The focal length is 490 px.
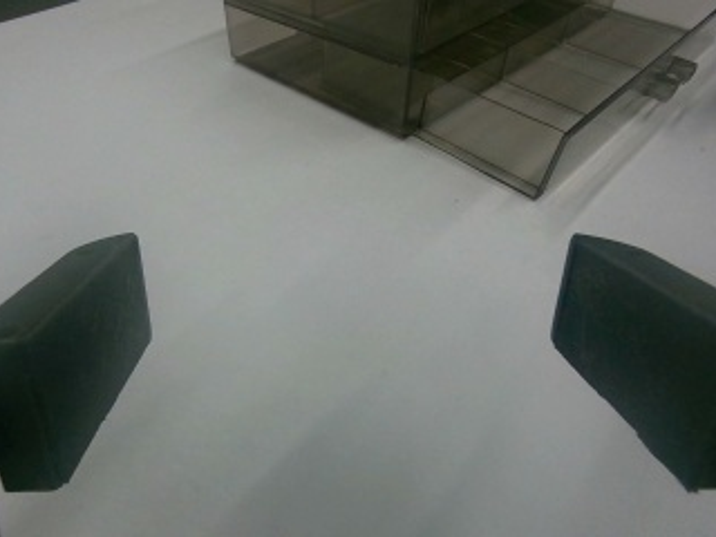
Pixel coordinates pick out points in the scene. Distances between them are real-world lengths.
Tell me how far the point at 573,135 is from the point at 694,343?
143 mm

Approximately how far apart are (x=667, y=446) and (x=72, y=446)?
8.4 centimetres

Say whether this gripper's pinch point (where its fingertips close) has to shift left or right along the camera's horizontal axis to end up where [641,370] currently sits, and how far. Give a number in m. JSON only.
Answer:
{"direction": "right", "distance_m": 0.041}

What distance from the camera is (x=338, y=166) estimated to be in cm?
21.9

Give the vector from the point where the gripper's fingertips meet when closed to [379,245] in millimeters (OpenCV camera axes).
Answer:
(7, -11, 72)

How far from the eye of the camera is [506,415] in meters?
0.14

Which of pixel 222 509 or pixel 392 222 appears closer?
pixel 222 509

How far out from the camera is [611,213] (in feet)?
0.66

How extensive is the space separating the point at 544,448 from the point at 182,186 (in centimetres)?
16.6

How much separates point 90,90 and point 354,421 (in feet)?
0.81

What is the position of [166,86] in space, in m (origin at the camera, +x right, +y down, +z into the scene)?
(-0.109, -0.104, 0.268)

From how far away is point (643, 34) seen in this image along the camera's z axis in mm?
332

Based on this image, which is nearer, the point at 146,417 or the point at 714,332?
the point at 714,332

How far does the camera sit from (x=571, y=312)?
0.292 feet

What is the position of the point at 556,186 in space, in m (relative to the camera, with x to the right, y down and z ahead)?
(0.083, -0.035, 0.213)

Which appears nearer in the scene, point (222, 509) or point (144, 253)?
point (222, 509)

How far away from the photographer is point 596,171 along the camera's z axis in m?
0.22

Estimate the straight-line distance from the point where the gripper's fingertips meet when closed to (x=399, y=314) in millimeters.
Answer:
52

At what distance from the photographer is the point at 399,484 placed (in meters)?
0.12

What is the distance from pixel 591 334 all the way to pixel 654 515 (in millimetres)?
68

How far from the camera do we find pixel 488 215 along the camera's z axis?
0.20 metres

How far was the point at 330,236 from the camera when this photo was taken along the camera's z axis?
186 millimetres

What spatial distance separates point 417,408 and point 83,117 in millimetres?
225

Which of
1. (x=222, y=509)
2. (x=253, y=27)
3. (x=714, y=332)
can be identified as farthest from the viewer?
(x=253, y=27)

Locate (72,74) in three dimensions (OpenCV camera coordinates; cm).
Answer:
(-17.1, -11.6, 27.6)

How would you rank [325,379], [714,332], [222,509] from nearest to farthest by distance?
[714,332] < [222,509] < [325,379]

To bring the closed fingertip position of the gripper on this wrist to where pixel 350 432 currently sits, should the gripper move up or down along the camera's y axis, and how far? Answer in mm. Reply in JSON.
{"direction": "down", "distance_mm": 42}
